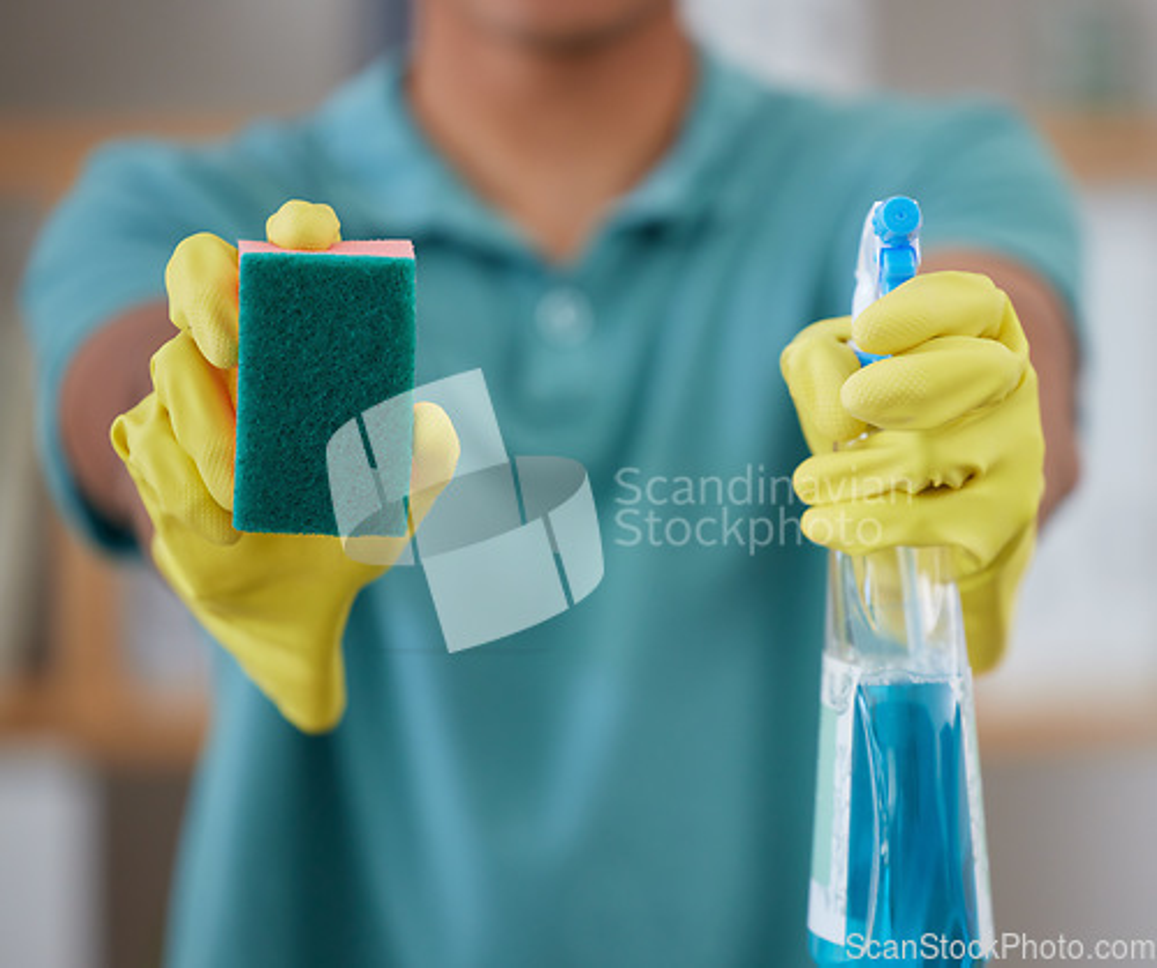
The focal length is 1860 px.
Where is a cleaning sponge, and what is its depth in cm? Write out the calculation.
Pixel: (313, 369)
Endpoints: (264, 531), (352, 244)
Size in the image = sqrt((352 - 264)**2 + (531 - 244)**2) = 300 px
Actual size ~ 10.4 cm
Depth = focal length * actual size / size in the image = 1860 * 10.4 / 300 = 64.5 cm
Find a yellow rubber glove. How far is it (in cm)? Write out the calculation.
Pixel: (200, 489)
Endpoints: (190, 239), (306, 730)
Size in the image = sqrt((306 - 190)**2 + (730 - 239)**2) = 505 px
Actual size ~ 18.6 cm
Depth = focal length * actual size / size in the image = 1860 * 18.6 / 505 = 68.5 cm
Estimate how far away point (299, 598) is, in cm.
70.7
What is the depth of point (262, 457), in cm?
65.1
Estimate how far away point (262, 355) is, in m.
0.643
